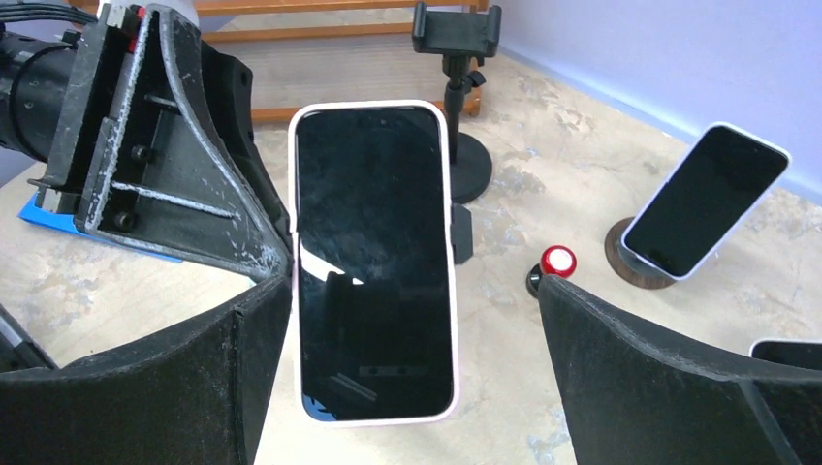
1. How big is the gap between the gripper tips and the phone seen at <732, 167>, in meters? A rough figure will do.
Distance is 0.37 meters.
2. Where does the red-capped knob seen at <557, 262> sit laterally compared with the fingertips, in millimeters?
Something like 141 millimeters to the right.
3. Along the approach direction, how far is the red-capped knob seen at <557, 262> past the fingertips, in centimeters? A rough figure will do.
Approximately 16 centimeters.
